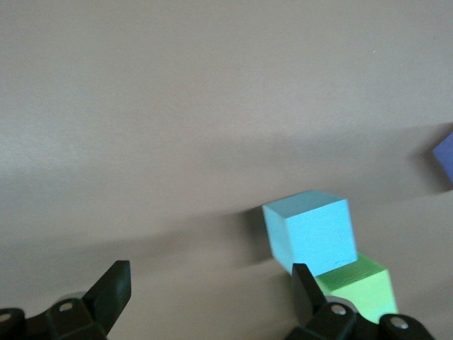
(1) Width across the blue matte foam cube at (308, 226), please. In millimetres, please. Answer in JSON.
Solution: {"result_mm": 80}
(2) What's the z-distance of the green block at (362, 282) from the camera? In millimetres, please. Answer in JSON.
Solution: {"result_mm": 250}
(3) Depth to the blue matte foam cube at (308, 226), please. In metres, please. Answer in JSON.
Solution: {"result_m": 0.229}
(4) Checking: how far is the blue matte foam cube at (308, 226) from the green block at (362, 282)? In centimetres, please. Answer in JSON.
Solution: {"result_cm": 8.2}
